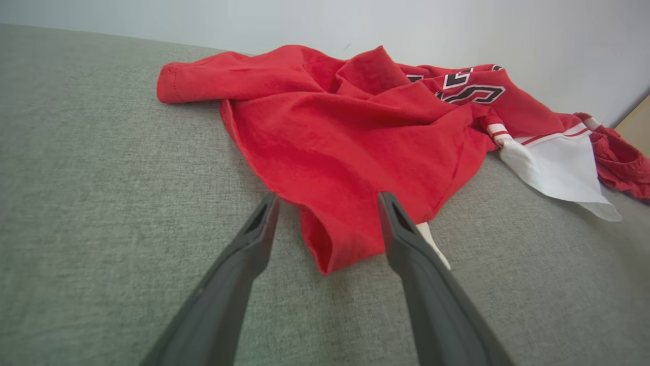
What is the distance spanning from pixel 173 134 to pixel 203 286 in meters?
0.12

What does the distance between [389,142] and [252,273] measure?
0.14 m

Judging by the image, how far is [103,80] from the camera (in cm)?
17.4

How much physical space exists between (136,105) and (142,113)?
0.47 inches

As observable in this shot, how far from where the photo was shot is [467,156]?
0.664 ft

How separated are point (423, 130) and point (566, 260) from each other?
0.15m

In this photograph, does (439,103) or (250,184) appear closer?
(250,184)

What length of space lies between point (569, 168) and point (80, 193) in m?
0.38

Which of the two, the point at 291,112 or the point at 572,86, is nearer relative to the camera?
the point at 291,112

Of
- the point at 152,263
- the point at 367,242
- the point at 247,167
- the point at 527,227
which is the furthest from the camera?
the point at 527,227

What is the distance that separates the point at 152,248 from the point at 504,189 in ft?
0.86

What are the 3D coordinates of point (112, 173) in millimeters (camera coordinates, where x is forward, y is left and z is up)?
(122, 109, 11)

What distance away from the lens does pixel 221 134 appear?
16.4 cm

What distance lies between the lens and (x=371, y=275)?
12.8cm

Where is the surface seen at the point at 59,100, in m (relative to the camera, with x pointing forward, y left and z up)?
(0.147, 0.171, 0.061)

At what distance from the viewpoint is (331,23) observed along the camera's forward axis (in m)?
0.46

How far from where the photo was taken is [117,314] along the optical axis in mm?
87

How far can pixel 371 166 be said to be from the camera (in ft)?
0.54

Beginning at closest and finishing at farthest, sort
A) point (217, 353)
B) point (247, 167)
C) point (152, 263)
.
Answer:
point (217, 353) < point (152, 263) < point (247, 167)

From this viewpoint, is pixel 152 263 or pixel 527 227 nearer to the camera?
pixel 152 263

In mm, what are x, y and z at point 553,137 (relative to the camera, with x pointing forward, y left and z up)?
(248, -239, 60)

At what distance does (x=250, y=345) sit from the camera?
0.09 m

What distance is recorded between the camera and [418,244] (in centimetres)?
7.8
